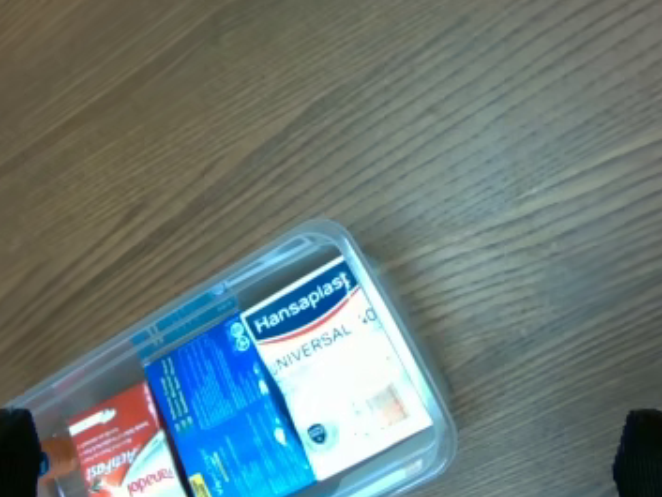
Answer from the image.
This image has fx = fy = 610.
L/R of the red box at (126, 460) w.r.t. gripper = left
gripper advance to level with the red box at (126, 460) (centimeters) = 22.1
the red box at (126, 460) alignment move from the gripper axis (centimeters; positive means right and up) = -12.7, -23.4
